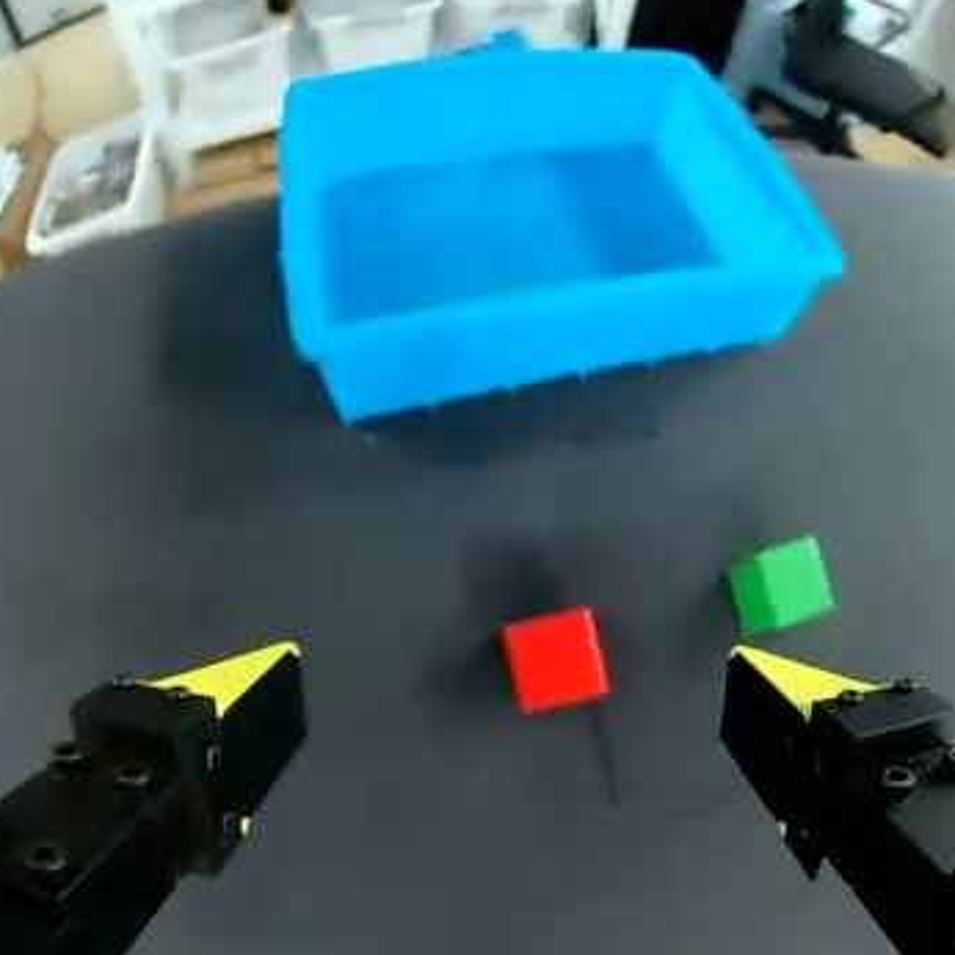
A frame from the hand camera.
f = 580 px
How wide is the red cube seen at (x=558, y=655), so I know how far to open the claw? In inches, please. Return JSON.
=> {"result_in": 1.3}
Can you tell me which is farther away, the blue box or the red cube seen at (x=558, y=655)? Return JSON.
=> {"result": "blue box"}
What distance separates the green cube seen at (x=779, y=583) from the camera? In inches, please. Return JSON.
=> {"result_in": 8.1}
